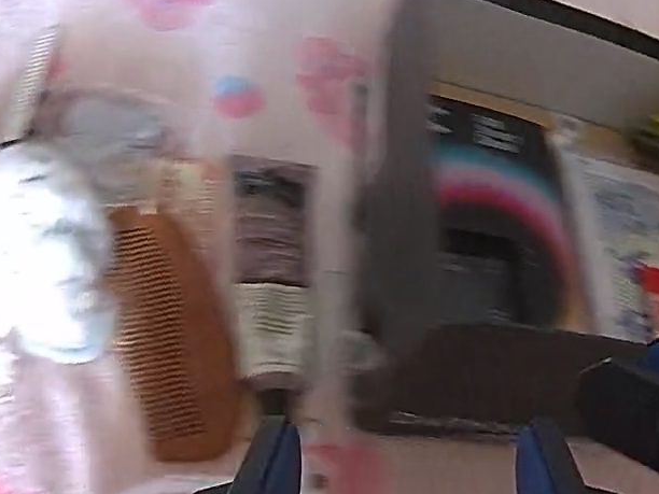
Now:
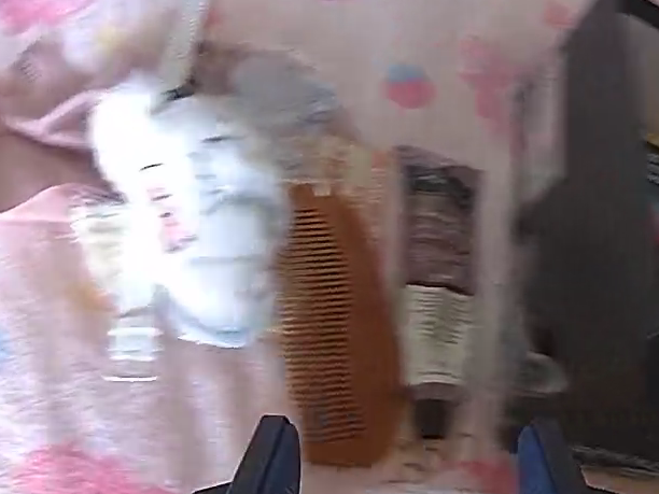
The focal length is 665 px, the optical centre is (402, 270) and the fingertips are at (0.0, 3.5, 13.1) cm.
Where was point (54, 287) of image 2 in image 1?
out of view
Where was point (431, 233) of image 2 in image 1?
[259, 232]
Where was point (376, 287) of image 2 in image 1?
[209, 291]
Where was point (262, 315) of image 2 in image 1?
[105, 331]
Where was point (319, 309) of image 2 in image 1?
[156, 318]
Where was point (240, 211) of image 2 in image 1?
[61, 240]
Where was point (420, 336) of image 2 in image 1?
[253, 331]
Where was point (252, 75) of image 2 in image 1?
[86, 115]
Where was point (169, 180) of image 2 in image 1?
[2, 222]
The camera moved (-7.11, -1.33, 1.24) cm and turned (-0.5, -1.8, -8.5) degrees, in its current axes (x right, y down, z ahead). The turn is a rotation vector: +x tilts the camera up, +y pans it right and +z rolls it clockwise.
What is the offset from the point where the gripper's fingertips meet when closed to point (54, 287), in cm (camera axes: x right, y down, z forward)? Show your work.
In image 1: out of view, so can't triangulate
Depth ≈ 24.6 cm
Right of the camera ≈ -14.3 cm
Down from the camera ≈ 0.7 cm
Offset = (right, down, depth) − fingertips = (-14.3, 0.7, 24.6) − (0.0, 3.5, 13.1) = (-14.3, -2.8, 11.5) cm
Would closing now pinch that exact spot? no
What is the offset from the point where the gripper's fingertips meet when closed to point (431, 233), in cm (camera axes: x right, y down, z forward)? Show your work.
In image 1: (259, 232)
Lens distortion: small
With the camera's turn undone = (259, 232) rotated by (0.5, 1.8, 8.5) degrees = (288, 207)
Parallax in x = 288 − 431 = -143 px
Pixels from centre = 288 − 402 = -114 px
Depth = (focal length × move right − pixels from centre × move ahead) / parallax = (665 × (-7.11) − (-114) × 1.24) / (-143) = (-4728.15 − (-141.36)) / (-143) = -4586.79 / (-143) = 32.1 cm
Right of the camera = (x − centre x) × depth / focal length = (431 − 402) × 32.1 / 665 = 1.4 cm
Down from the camera = (y − centre y) × depth / focal length = (233 − 270) × 32.1 / 665 = -1.8 cm
Offset = (right, down, depth) − fingertips = (1.4, -1.8, 32.1) − (0.0, 3.5, 13.1) = (1.4, -5.3, 19.0) cm
Would closing now pinch that exact spot? no
